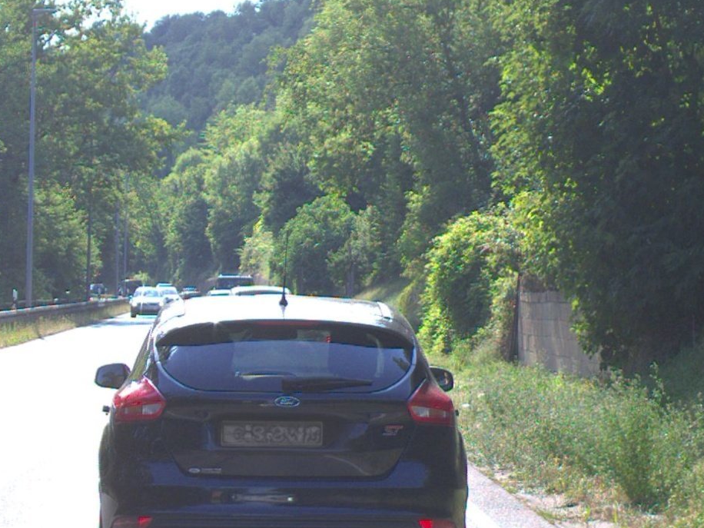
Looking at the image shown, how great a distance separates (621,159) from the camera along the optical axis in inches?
1162

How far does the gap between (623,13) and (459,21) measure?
39.2 metres

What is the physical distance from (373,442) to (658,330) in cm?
1846

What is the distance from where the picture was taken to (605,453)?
2026cm

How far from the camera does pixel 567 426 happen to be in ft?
71.0

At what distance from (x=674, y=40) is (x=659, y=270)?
2.64m

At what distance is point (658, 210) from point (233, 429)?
1826 cm

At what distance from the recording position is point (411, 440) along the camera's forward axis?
11886 mm

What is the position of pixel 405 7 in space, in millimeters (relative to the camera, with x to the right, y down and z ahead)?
(1378, -6632, 68758)

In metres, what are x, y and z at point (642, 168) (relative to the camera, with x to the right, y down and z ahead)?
(3.21, -1.05, 29.30)

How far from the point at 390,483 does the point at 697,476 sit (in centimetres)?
664

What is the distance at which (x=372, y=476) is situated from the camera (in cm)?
1190

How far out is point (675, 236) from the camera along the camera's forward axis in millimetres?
29113

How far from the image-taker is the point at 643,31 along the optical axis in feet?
92.2

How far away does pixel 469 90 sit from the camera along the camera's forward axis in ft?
222

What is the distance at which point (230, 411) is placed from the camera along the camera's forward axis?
39.0 feet

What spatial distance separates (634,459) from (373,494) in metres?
6.45

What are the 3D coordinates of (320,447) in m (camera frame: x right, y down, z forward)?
(-0.14, 0.83, 11.98)
